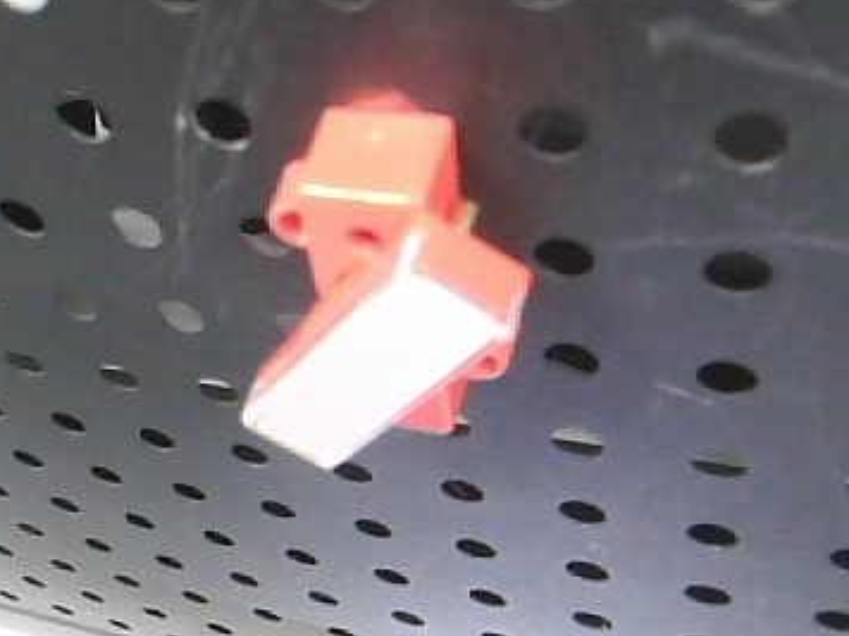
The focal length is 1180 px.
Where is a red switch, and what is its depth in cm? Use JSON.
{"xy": [411, 322], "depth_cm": 11.9}
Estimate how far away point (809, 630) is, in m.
0.190
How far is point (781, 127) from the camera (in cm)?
11.5
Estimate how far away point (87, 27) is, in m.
0.132
